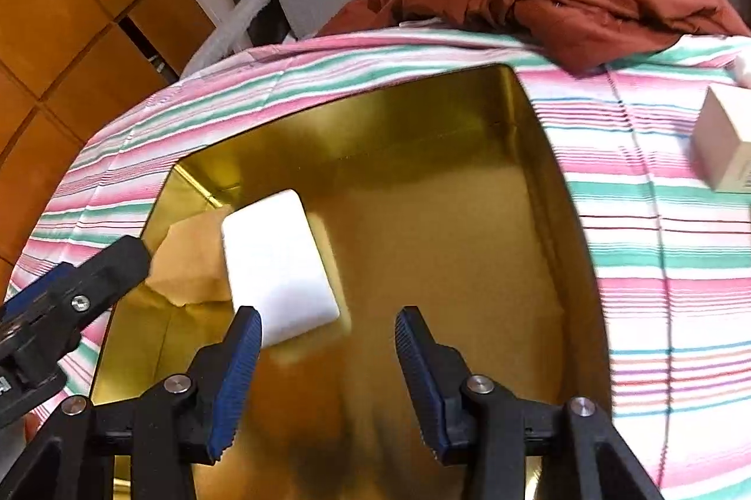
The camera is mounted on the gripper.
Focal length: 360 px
Left/right direction to push the rust-brown cloth at pixel [565, 20] to the white sponge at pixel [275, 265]: left.
Vertical direction in the photo, the rust-brown cloth at pixel [565, 20] to the white sponge: down.
